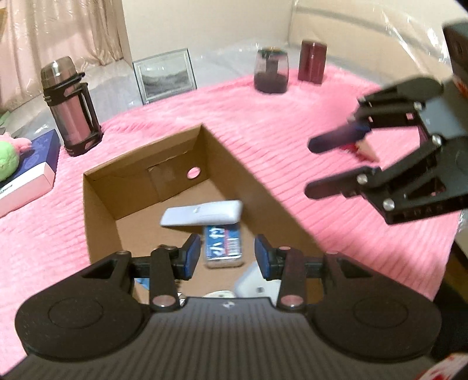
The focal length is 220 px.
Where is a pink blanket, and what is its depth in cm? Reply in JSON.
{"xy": [263, 131], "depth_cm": 53.2}
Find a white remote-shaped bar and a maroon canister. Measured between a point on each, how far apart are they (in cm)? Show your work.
White remote-shaped bar: pixel (202, 216), depth: about 32.2 cm
Maroon canister: pixel (311, 61), depth: about 74.4 cm
Difference across the image: about 66.2 cm
Depth difference = 74.4 - 32.2 = 42.2 cm
Straight-line distance = sqrt(difference across the image^2 + depth difference^2) = sqrt(66.2^2 + 42.2^2) = 78.5 cm
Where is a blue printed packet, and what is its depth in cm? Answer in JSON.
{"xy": [224, 247], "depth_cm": 30.1}
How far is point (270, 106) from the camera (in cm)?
62.5
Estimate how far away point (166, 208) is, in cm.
38.6
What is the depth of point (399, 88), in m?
0.132
